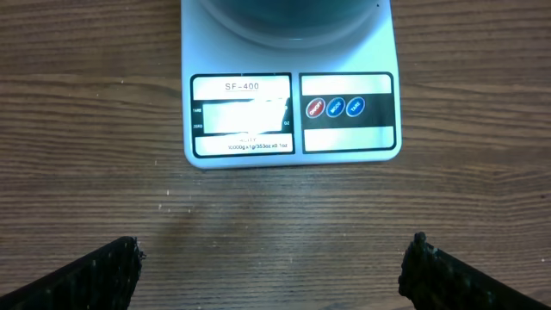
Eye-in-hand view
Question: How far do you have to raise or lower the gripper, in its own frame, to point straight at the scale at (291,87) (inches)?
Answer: up by 1.2 in

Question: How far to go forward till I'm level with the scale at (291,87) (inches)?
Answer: 4.8 in

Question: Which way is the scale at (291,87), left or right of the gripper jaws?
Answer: right

